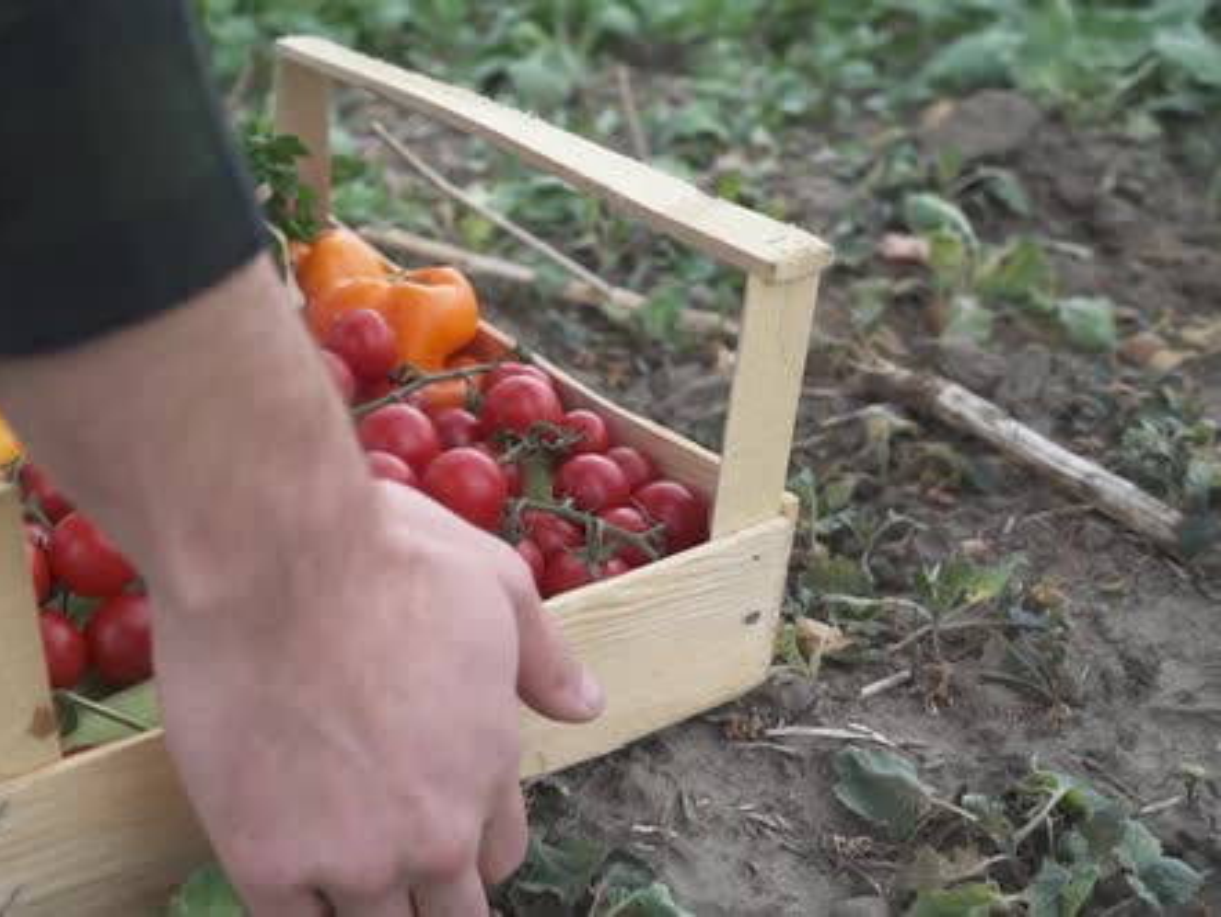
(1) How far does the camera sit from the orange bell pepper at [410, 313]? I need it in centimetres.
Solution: Approximately 97.7 centimetres.
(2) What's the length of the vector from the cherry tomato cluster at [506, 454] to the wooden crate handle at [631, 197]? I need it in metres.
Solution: It comes to 0.134 metres.
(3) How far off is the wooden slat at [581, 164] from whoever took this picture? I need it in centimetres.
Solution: It's roughly 82.2 centimetres from the lens.
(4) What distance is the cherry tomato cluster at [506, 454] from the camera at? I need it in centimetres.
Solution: It's about 89.9 centimetres away.
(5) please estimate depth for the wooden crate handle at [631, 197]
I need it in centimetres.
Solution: I'd say 80.3 centimetres.
